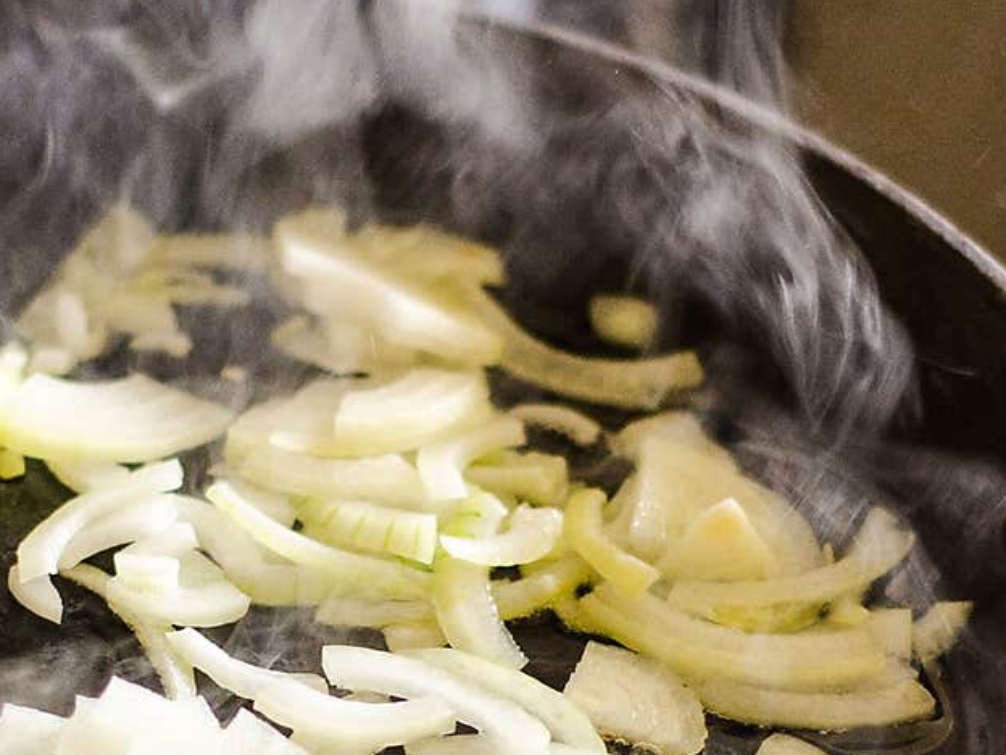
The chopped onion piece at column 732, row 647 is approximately one centimetre in width.
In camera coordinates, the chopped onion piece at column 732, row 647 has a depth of fifty-seven centimetres.
